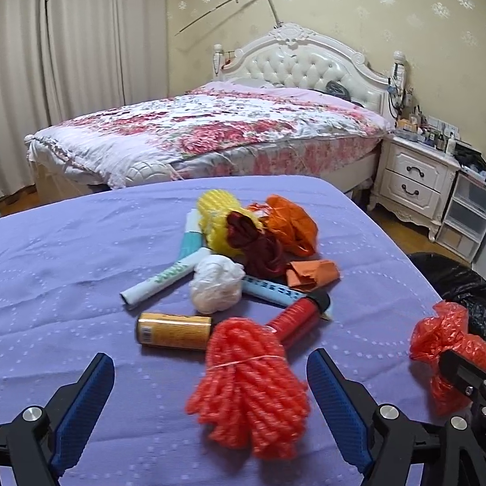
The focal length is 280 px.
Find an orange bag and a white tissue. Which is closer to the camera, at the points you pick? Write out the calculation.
Orange bag: pixel (442, 333), depth ≈ 14.0 cm
White tissue: pixel (217, 280), depth ≈ 19.8 cm
Depths: 14.0 < 19.8
Closer to the camera: orange bag
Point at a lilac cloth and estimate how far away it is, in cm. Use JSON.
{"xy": [3, 318], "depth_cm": 21.3}
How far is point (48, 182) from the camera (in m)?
1.51
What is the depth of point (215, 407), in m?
0.12
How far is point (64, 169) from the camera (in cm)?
78.4
